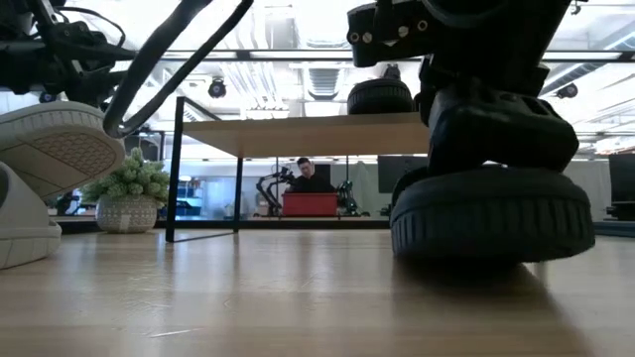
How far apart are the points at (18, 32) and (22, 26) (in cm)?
1.3
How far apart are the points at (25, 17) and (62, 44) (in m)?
0.035
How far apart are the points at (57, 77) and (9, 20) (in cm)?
9.0
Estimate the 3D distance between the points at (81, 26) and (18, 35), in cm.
10.8
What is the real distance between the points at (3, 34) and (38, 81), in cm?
8.5
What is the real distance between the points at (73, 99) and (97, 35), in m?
0.103
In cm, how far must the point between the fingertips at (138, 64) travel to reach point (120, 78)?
2.6
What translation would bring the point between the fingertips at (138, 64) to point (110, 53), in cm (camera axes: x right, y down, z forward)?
-2.1, -0.7, -1.7
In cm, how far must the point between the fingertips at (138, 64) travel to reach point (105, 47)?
3.7
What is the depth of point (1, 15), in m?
0.374
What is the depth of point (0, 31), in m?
0.380
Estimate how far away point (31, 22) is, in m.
0.406
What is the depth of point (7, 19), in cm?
37.8
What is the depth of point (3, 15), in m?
0.375
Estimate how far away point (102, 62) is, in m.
0.435
